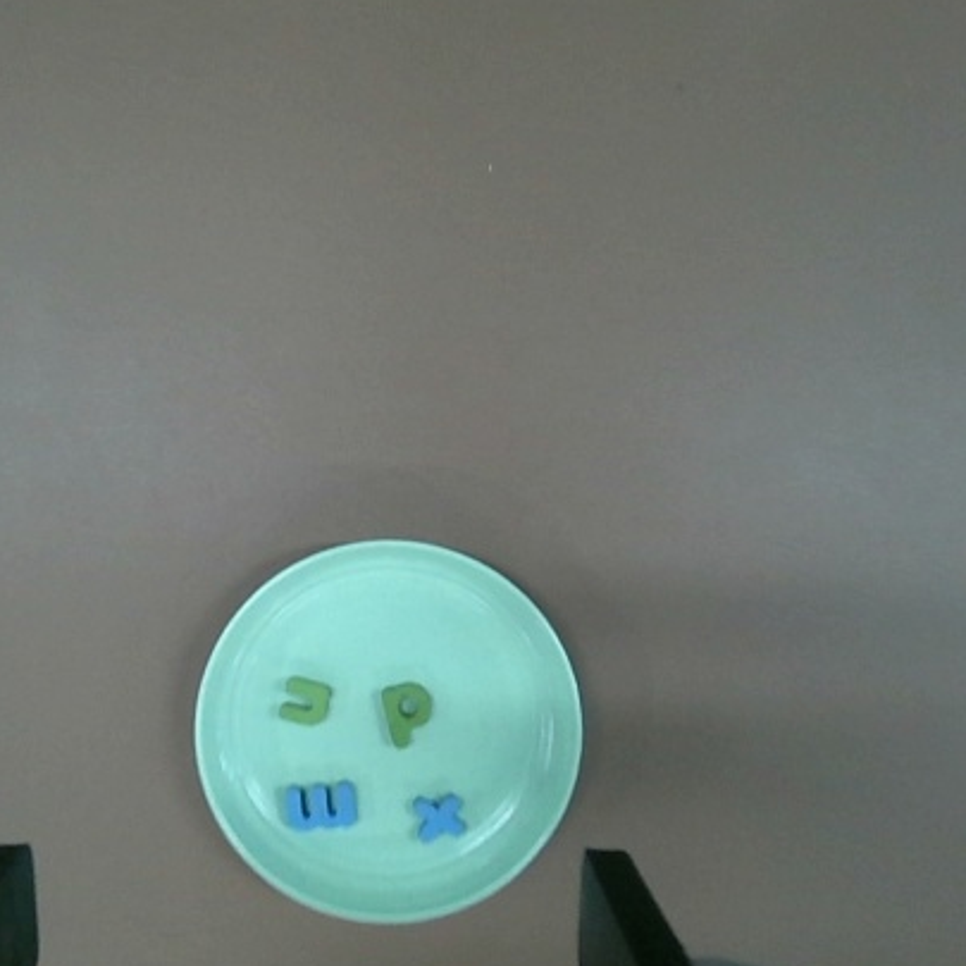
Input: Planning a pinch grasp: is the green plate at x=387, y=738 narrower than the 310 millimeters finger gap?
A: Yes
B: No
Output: A
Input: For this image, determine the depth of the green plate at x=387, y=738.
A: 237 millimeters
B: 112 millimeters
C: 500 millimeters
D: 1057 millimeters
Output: C
